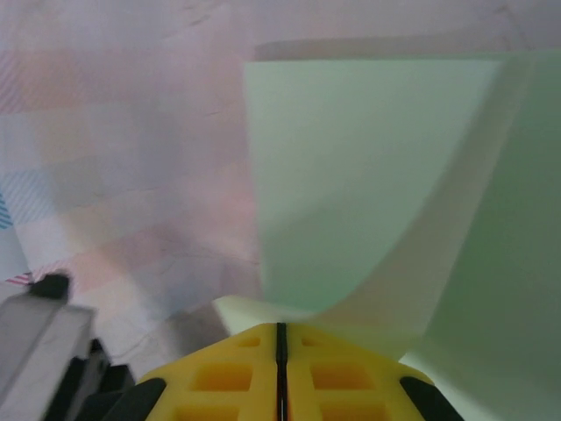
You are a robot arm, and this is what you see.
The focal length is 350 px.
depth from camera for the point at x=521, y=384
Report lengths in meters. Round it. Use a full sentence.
From the viewpoint of this photo, the point at x=521, y=384 is 0.07 m away.
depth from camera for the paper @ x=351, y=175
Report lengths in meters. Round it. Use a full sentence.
From the viewpoint of this photo, the paper @ x=351, y=175 is 0.09 m away.
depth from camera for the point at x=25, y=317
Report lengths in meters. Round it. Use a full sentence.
From the viewpoint of this photo, the point at x=25, y=317 is 0.09 m away.
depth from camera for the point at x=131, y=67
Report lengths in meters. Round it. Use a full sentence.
From the viewpoint of this photo, the point at x=131, y=67 is 0.14 m away.
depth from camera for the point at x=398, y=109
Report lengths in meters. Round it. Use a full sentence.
From the viewpoint of this photo, the point at x=398, y=109 is 0.07 m away.
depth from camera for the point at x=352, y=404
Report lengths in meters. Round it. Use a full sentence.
From the viewpoint of this photo, the point at x=352, y=404 is 0.06 m away.
